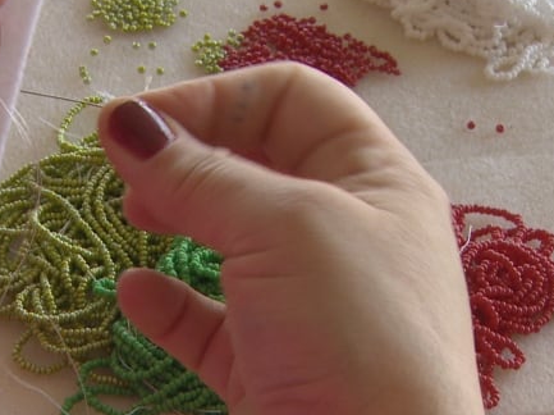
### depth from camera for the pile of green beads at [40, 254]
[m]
0.492

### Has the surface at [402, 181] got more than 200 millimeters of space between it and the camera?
Yes

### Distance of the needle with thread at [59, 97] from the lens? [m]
0.508

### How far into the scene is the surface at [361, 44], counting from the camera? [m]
0.546

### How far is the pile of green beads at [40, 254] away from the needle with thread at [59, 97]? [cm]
5.6

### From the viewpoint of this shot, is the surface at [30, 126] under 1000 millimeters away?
Yes

